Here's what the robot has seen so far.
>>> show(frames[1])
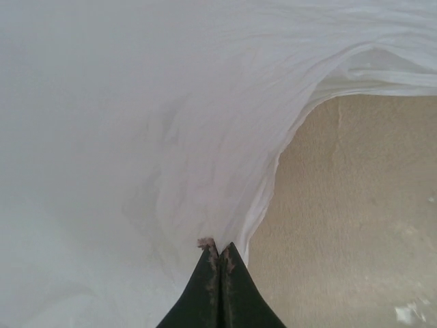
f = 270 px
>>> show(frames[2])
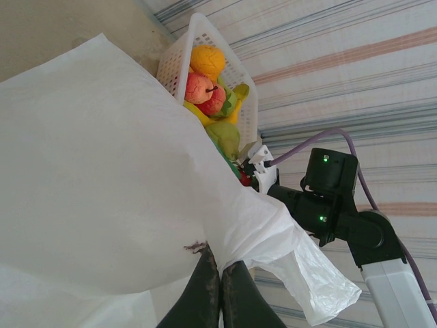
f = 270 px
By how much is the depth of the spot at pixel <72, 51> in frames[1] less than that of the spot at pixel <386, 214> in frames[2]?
0.556 m
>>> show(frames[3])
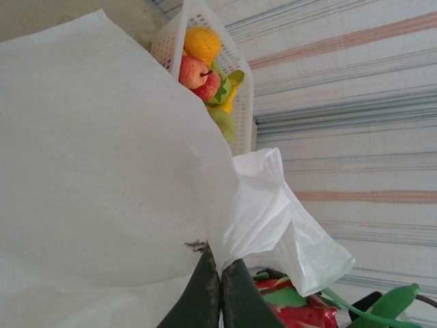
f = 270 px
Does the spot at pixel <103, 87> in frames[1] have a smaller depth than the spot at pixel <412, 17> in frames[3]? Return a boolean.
true
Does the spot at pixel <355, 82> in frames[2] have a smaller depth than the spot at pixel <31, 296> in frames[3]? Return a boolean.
false
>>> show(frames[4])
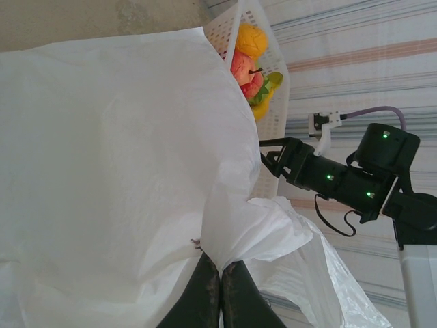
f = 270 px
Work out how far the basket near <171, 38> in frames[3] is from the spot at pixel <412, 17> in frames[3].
0.454 m
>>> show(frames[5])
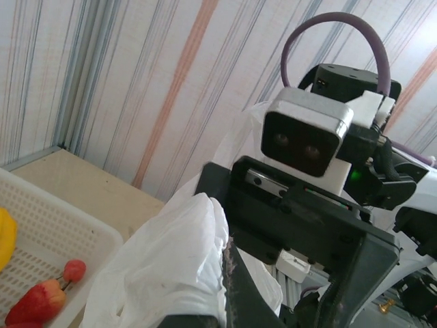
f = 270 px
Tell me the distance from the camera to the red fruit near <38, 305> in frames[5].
0.379 m
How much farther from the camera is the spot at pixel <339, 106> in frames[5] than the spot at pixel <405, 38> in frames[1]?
0.021 m
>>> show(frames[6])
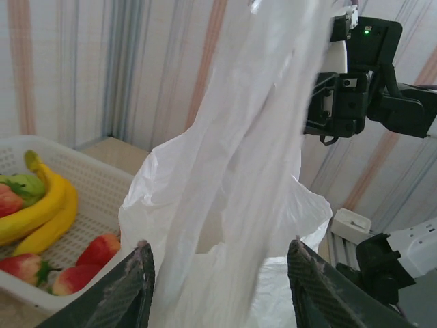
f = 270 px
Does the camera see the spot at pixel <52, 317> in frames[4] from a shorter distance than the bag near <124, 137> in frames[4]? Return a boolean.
true
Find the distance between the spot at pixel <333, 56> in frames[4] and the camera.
0.602 m
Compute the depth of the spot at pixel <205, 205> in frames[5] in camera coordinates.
0.098 m
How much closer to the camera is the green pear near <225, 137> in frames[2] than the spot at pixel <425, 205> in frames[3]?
0.211 m
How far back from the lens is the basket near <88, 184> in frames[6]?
0.531 m
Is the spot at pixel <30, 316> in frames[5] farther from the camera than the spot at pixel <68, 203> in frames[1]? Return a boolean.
true
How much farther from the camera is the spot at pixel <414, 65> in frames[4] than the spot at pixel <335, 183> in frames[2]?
0.204 m
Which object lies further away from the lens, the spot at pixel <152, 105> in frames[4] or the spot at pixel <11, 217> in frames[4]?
the spot at pixel <152, 105> in frames[4]
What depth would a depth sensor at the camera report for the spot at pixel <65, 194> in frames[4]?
0.252 m
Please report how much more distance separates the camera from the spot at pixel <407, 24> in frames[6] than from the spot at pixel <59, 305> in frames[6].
0.303 m
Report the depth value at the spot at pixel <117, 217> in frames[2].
0.241 m
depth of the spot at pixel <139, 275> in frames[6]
0.079 m
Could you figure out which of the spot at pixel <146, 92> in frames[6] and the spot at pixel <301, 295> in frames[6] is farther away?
the spot at pixel <146, 92> in frames[6]
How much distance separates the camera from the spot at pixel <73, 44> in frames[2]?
0.354 m
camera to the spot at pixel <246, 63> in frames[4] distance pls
0.385 m
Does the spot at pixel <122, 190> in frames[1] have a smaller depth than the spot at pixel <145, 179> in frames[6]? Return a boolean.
true
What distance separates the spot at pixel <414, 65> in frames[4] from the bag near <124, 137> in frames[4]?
0.637 m
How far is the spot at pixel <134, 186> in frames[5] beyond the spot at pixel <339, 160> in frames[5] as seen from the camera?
0.697 m
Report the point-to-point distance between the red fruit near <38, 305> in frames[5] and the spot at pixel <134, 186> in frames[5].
0.497 m
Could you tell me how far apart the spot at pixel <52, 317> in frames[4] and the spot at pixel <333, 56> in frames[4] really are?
0.667 m
